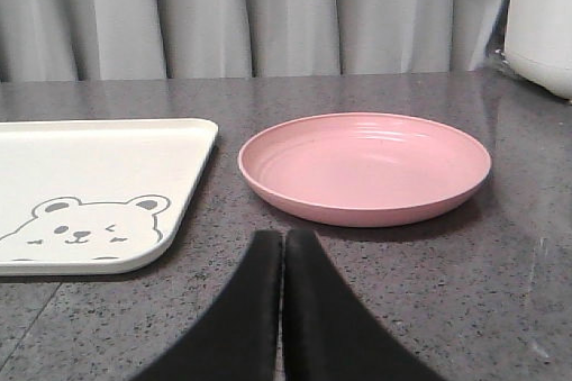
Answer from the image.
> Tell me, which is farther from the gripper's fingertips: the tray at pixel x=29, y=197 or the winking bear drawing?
tray
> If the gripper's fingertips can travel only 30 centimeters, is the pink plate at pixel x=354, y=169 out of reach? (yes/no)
yes
